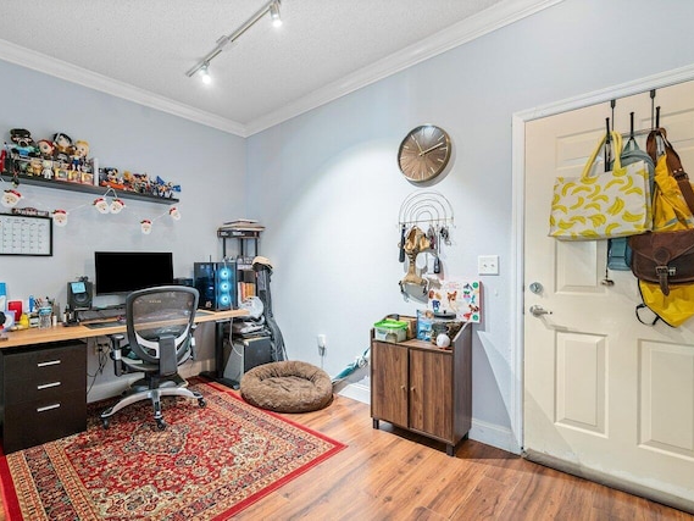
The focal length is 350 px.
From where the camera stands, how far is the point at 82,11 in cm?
216

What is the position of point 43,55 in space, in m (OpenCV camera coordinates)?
(-2.30, -1.55, 2.61)

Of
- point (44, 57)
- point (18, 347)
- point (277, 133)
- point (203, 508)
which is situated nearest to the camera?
point (203, 508)

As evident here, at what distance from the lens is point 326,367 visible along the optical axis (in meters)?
3.24

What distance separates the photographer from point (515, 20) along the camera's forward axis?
2.18 m

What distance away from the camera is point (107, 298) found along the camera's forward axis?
3.00 m

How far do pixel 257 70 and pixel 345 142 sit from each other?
0.92m

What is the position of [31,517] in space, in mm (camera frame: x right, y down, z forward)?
(-1421, 1156, 1548)

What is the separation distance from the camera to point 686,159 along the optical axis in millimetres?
1713

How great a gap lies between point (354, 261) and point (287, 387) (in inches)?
47.1

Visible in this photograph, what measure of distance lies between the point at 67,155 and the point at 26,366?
1618mm

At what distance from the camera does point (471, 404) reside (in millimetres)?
2344

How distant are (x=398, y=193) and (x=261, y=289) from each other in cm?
180

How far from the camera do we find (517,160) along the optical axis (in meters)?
2.18

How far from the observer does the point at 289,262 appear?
3602mm

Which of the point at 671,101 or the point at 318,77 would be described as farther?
the point at 318,77

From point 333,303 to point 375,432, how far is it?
115 cm

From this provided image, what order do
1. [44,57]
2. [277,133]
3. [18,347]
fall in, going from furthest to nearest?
1. [277,133]
2. [44,57]
3. [18,347]

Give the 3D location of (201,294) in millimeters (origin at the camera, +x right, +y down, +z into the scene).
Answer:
(-1421, 334, 3405)

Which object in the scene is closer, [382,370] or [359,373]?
[382,370]

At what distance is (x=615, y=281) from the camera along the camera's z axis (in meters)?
1.88

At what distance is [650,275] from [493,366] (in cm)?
98

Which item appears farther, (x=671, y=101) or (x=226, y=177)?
(x=226, y=177)
